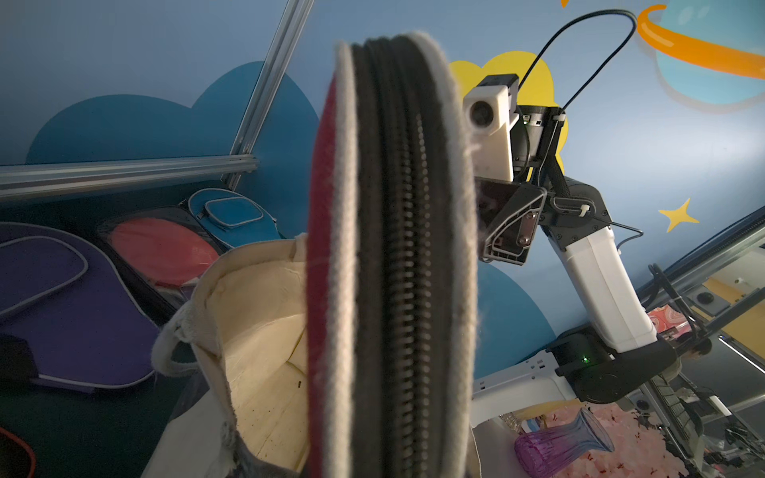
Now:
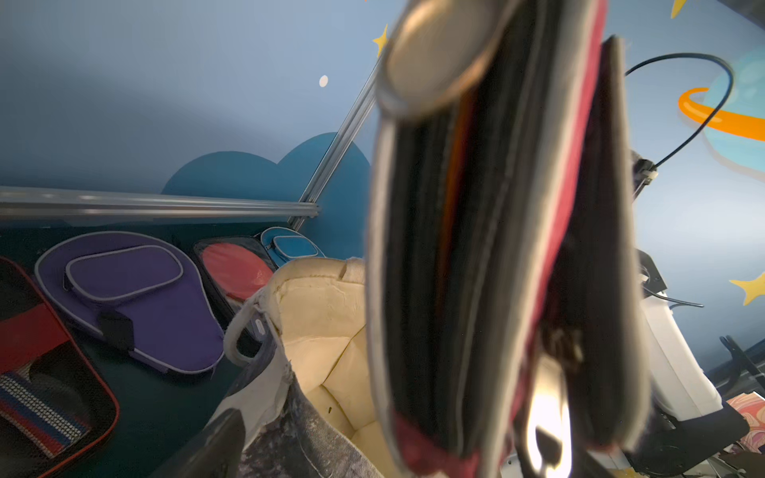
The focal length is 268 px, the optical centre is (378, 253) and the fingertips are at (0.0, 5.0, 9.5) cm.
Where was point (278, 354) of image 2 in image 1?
[212, 400]
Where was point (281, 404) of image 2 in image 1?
[227, 468]
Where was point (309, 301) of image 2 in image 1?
[257, 289]
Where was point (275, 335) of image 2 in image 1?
[207, 369]
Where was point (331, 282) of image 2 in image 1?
[280, 264]
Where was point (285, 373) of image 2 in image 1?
[224, 438]
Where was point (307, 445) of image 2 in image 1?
out of view
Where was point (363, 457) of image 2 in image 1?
out of view
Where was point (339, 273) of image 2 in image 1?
[289, 254]
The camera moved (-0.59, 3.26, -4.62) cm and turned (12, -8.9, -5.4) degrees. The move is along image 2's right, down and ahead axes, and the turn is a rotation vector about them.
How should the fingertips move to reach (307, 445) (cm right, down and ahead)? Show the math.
In image 1: out of view, so can't triangulate
Depth by eye ≈ 17.1 cm
Right of the camera ≈ -4.5 cm
Down from the camera ≈ 11.4 cm
Offset = (right, down, depth) − fingertips = (-4.5, 11.4, 17.1) − (0.0, 5.0, 9.5) = (-4.5, 6.4, 7.6) cm
Is that point where the fingertips would close? no
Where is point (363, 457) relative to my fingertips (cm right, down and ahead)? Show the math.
In image 1: out of view, so can't triangulate
Depth by eye ≈ 17.7 cm
Right of the camera ≈ -0.9 cm
Down from the camera ≈ 12.6 cm
Offset = (right, down, depth) − fingertips = (-0.9, 12.6, 17.7) − (0.0, 5.0, 9.5) = (-0.9, 7.6, 8.2) cm
Is that point where the fingertips would close? no
